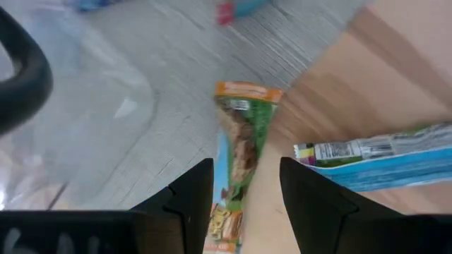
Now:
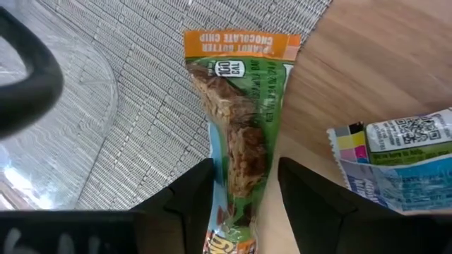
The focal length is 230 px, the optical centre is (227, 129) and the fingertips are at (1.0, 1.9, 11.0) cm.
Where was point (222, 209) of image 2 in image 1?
[225, 189]
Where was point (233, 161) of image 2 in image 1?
[236, 160]
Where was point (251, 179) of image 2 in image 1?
[246, 171]
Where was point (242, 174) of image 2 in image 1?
[241, 168]
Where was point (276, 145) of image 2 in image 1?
[262, 151]
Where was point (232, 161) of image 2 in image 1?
[236, 160]
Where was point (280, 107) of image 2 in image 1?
[267, 129]
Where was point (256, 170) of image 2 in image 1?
[249, 165]
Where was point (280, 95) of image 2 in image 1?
[268, 123]
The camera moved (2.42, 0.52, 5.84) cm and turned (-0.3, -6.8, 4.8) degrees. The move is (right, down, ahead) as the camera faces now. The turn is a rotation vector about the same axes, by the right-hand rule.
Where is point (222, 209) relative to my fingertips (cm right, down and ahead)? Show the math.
Same point in image 1: (225, 189)
Lens distortion: small
Corrected for the turn = (225, 189) rotated by (0.3, 6.8, -4.8) degrees = (257, 187)
Shift in x = 257 - 222 = 35 px
Pixels from centre = 257 - 227 = 30 px
Depth = (focal length * move right - pixels from centre * move ahead) / shift = (230 * 2.42 - 30 * 5.84) / 35 = (556.6 - 175.2) / 35 = 381.4 / 35 = 10.9 cm
Right of the camera = (x - centre x) * depth / focal length = (222 - 227) * 10.9 / 230 = -0.2 cm
Down from the camera = (y - centre y) * depth / focal length = (209 - 129) * 10.9 / 230 = 3.8 cm
From the fingertips = (right, down, depth) - fingertips = (-0.2, 3.8, 10.9) - (1.0, 1.9, 11.0) = (-1.2, 1.9, -0.1) cm
Between the fingers? maybe
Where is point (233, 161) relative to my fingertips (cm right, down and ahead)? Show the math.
Same point in image 1: (236, 160)
Lens distortion: small
Corrected for the turn = (236, 160) rotated by (0.3, 6.8, -4.8) degrees = (266, 157)
Shift in x = 266 - 233 = 33 px
Pixels from centre = 266 - 227 = 39 px
Depth = (focal length * move right - pixels from centre * move ahead) / shift = (230 * 2.42 - 39 * 5.84) / 33 = (556.6 - 227.76) / 33 = 328.84 / 33 = 10.0 cm
Right of the camera = (x - centre x) * depth / focal length = (233 - 227) * 10.0 / 230 = 0.3 cm
Down from the camera = (y - centre y) * depth / focal length = (161 - 129) * 10.0 / 230 = 1.4 cm
From the fingertips = (right, down, depth) - fingertips = (0.3, 1.4, 10.0) - (1.0, 1.9, 11.0) = (-0.7, -0.5, -1.0) cm
Between the fingers? yes
